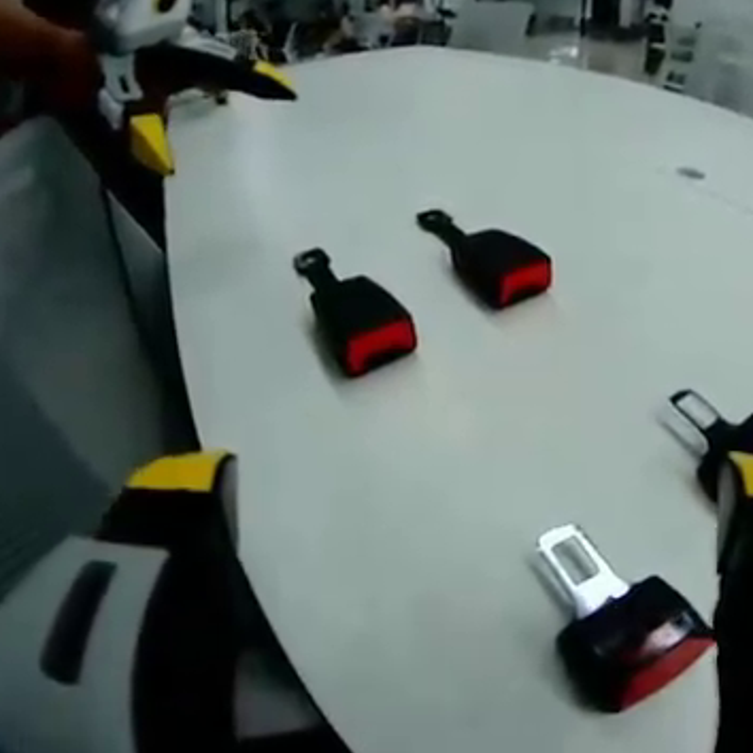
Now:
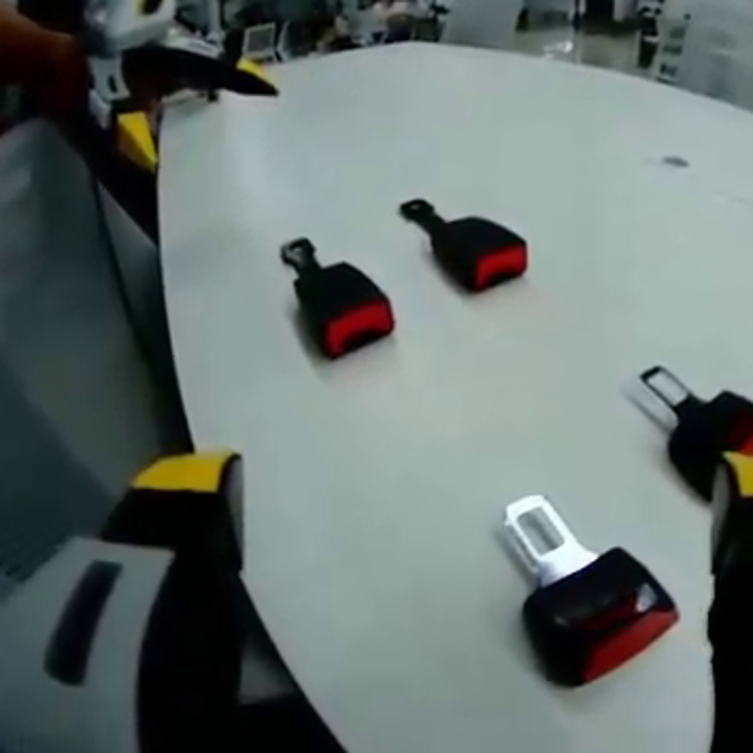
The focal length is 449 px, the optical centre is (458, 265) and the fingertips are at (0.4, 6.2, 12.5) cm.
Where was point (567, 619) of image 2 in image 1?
[605, 649]
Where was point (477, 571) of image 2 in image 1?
[508, 601]
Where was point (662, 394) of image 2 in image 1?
[692, 418]
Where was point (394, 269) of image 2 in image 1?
[414, 282]
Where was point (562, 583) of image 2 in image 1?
[599, 614]
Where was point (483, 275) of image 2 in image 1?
[507, 291]
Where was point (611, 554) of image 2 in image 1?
[647, 582]
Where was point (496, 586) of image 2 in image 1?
[529, 616]
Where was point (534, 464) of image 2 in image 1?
[564, 489]
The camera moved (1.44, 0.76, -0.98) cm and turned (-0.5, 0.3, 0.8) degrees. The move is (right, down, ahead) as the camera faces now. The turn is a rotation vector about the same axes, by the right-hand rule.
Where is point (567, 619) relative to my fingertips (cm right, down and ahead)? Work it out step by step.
Same point in image 1: (605, 649)
Lens distortion: too large to triangulate
Depth ≈ 11.6 cm
Right of the camera ≈ 3.8 cm
Down from the camera ≈ 12.2 cm
From the fingertips = (right, down, depth) - fingertips = (3.8, 12.2, 11.6) - (0.4, 6.2, 12.5) = (3.4, 6.0, -0.9) cm
Would closing now pinch that exact spot? no
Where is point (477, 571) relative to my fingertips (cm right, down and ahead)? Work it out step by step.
Same point in image 1: (508, 601)
Lens distortion: too large to triangulate
Depth ≈ 15.7 cm
Right of the camera ≈ 0.8 cm
Down from the camera ≈ 12.9 cm
From the fingertips = (right, down, depth) - fingertips = (0.8, 12.9, 15.7) - (0.4, 6.2, 12.5) = (0.4, 6.7, 3.2) cm
Would closing now pinch that exact spot? no
